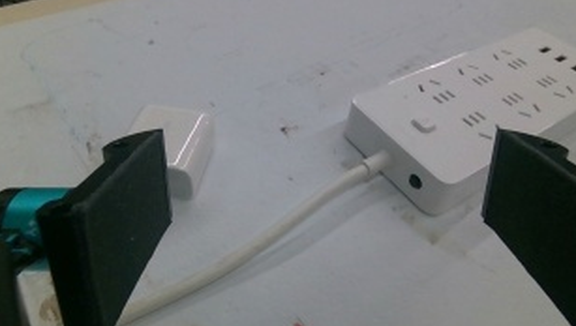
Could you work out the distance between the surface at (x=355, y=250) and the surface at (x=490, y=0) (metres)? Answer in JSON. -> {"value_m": 0.373}
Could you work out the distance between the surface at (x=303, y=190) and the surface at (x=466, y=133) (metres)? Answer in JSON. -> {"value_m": 0.105}
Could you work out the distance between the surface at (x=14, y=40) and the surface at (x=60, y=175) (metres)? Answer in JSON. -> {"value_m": 0.173}
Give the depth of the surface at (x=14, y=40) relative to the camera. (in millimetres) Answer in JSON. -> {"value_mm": 336}
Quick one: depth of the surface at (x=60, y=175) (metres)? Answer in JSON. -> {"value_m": 0.243}
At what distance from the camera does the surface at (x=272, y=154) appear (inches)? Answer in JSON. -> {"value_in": 10.5}
